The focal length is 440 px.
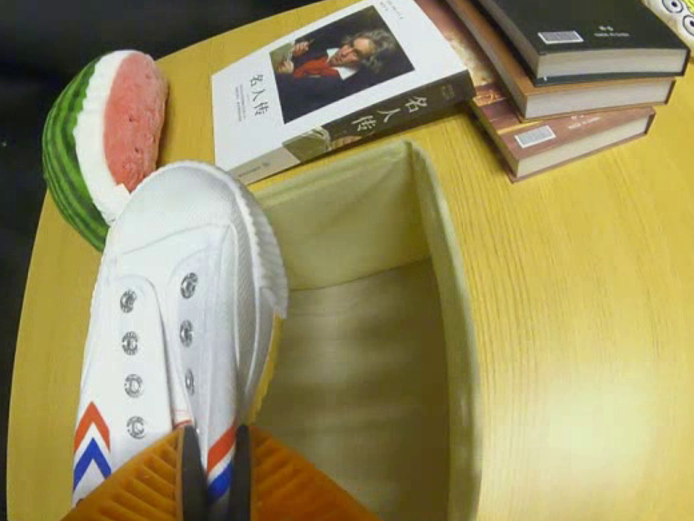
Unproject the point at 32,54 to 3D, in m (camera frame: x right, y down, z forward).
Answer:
(-0.541, -0.453, 0.565)

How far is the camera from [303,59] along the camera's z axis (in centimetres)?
44.2

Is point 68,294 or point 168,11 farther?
point 168,11

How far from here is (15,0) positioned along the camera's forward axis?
0.45m

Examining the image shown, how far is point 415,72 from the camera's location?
368mm

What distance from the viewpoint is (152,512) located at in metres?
0.08

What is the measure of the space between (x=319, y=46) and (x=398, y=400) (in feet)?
1.37

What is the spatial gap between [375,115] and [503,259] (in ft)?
0.61

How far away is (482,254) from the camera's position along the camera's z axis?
0.37 metres

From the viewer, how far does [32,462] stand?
407 millimetres

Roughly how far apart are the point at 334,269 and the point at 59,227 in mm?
475

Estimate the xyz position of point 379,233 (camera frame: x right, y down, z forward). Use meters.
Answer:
(0.023, -0.022, 0.305)

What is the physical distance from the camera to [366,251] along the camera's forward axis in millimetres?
333

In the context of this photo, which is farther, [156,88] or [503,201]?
[156,88]

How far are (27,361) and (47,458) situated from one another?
6.69 inches

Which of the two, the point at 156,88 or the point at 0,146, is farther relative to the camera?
the point at 0,146

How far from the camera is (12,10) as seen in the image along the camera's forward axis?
464mm
